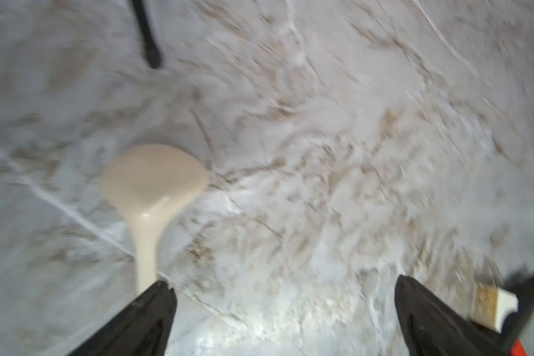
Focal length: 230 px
Input: Estimate the left/right move needed to align the gripper with the cream-white ladle-like spoon at (168, 180). A rough figure will do.
Output: Left by 10 cm.
